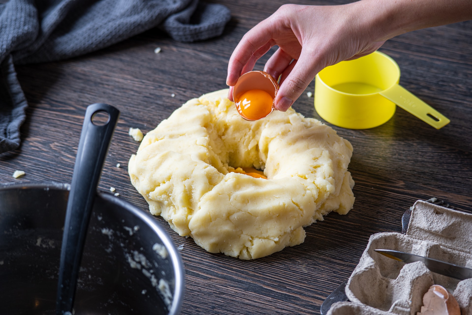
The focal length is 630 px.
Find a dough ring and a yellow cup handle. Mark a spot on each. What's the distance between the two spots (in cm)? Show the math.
Dough ring: pixel (234, 197), depth ~ 55.0 cm
Yellow cup handle: pixel (415, 105), depth ~ 64.8 cm
Gap in the image plane ~ 20.5 cm
Depth gap = 64.8 - 55.0 = 9.8 cm
Straight-line distance = sqrt(gap in the image plane**2 + depth gap**2) = sqrt(20.5**2 + 9.8**2) = 22.7 cm
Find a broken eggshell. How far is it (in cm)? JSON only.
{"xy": [254, 84], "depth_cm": 59.6}
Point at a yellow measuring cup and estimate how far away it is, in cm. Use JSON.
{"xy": [367, 94], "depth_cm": 65.3}
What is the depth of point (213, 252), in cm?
56.1
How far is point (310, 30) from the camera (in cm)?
56.6
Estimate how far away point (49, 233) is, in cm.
49.9
